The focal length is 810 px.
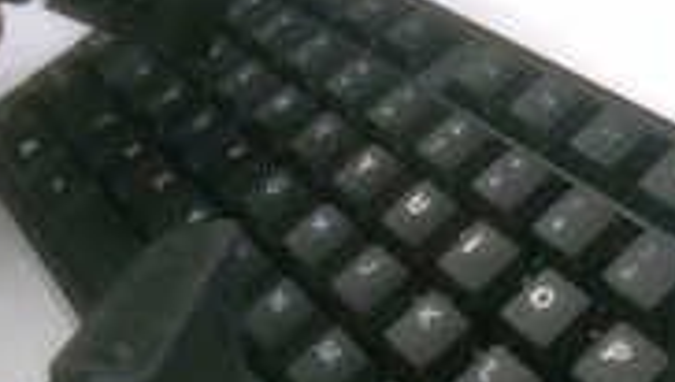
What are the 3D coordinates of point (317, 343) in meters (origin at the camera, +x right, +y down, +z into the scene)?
(-0.004, 0.031, 0.166)

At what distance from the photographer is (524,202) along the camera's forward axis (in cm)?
17.2

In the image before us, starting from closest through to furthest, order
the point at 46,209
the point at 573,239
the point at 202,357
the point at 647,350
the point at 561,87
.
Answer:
the point at 202,357, the point at 647,350, the point at 573,239, the point at 561,87, the point at 46,209

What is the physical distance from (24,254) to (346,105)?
0.348ft

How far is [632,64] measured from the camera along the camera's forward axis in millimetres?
213

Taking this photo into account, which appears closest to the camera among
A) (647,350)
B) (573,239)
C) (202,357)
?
(202,357)

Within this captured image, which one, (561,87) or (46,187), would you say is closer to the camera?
(561,87)

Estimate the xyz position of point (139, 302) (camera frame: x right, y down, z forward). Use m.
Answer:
(-0.020, 0.011, 0.083)

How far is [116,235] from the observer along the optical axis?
208 millimetres

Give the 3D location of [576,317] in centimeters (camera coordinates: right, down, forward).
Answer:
(4.6, 2.4, 15.0)

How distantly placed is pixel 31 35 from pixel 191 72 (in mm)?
108

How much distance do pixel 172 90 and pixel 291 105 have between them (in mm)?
42

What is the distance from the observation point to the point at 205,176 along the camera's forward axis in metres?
0.212

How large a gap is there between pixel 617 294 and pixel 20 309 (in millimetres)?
160

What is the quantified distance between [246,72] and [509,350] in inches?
4.61

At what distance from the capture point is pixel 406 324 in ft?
0.529

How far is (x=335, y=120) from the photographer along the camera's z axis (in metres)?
0.207

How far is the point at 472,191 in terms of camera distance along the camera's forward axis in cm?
17.8

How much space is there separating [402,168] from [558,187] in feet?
0.120

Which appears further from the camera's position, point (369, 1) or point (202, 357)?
point (369, 1)

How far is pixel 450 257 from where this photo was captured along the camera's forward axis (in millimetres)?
168

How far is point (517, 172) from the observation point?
0.582 feet

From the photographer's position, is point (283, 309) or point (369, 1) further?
point (369, 1)
